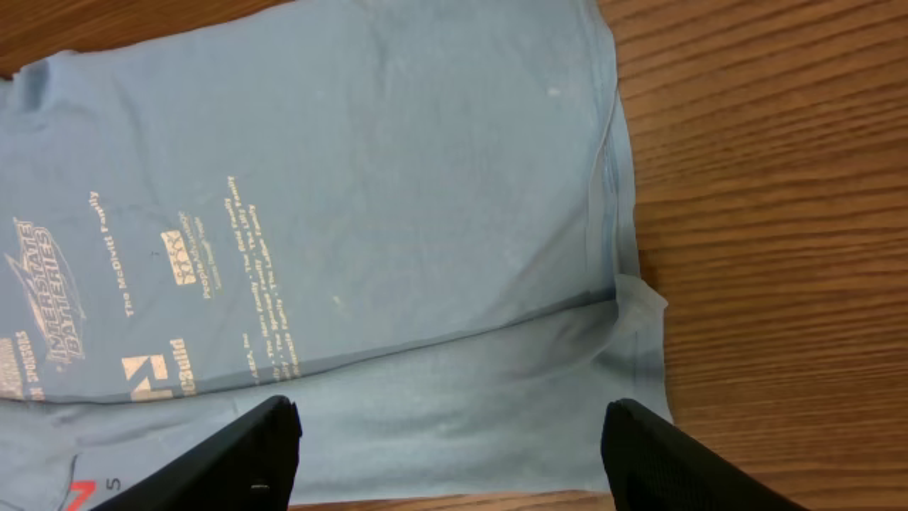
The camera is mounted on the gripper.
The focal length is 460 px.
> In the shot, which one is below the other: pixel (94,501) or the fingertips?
Pixel (94,501).
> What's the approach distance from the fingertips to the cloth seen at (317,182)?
~22.7 cm.
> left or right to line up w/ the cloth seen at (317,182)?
Left.
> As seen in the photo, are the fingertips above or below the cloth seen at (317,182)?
Below.
